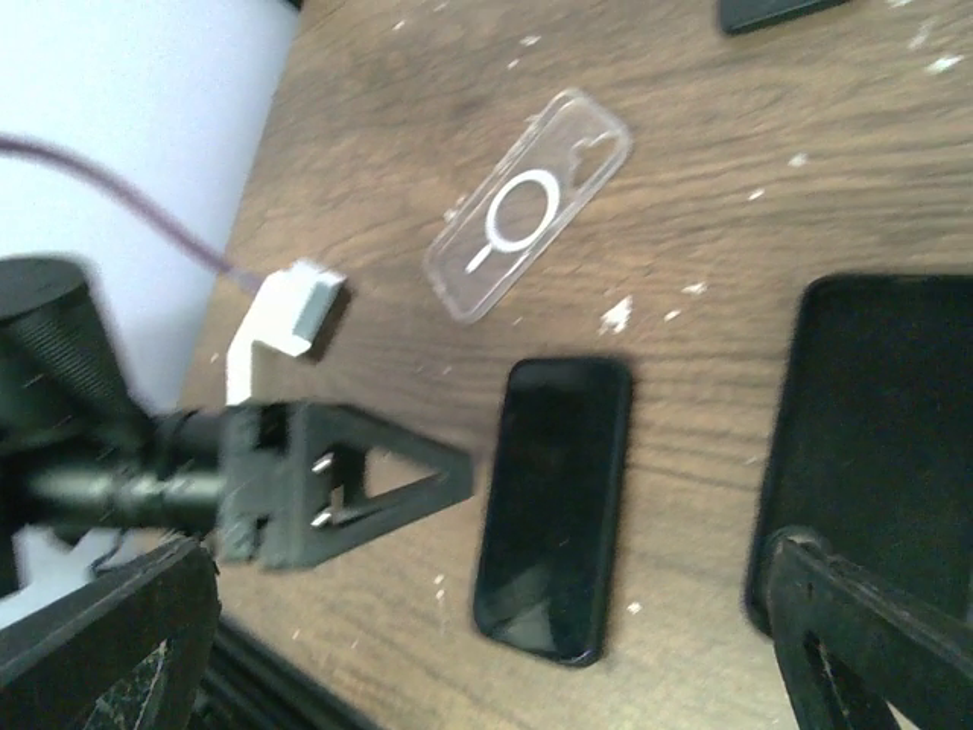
Say whether I should move up or down, in my camera's view, to point at the phone at (541, 589). Reply in plain English.
In image space, the end effector points at the phone at (541, 589) after moving down.
Distance from the jaw tips to the phone at (541, 589) along the approach axis? Reply in plain English.
The phone at (541, 589) lies ahead of the gripper tips, along the gripper axis, by 14.6 cm.
how much do we shift the wrist sideways to center the fingers on the phone at (541, 589)
Reply in plain English.
I need to move sideways to line up with the phone at (541, 589), and the move is 2.5 cm right.
